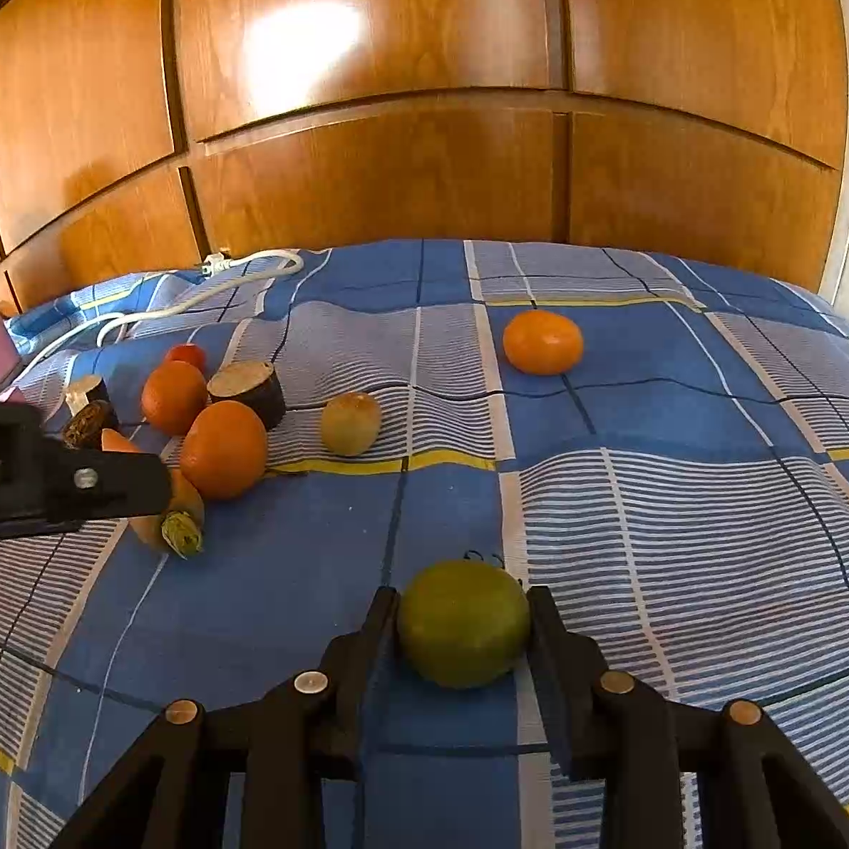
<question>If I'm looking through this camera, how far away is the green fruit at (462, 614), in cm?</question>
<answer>around 10 centimetres</answer>
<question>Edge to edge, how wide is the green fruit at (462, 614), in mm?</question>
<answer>around 32 millimetres</answer>
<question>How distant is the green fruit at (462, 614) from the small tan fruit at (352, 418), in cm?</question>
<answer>around 10 centimetres</answer>
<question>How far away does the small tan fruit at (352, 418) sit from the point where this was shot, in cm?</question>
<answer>around 17 centimetres</answer>
